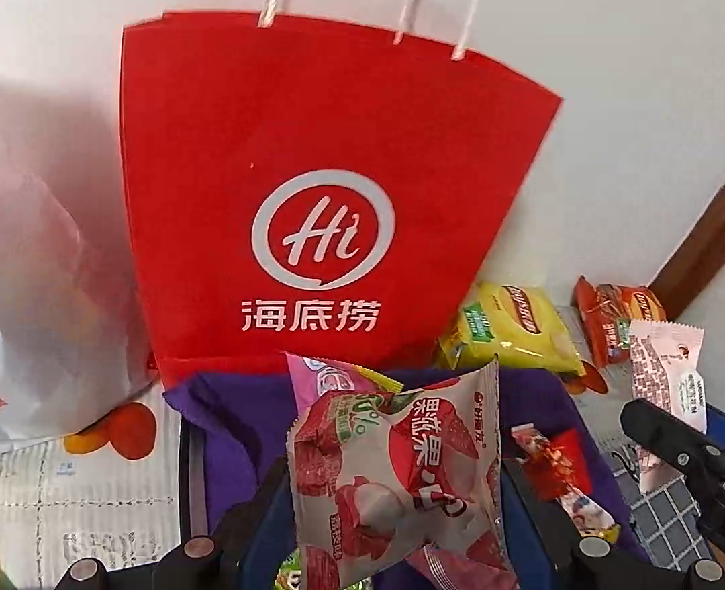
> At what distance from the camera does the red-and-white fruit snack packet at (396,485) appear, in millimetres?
95 mm
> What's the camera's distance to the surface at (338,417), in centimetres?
11.1 cm
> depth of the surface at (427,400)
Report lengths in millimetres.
113 mm
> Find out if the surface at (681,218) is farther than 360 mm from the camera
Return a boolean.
true
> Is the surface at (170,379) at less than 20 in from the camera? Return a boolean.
true
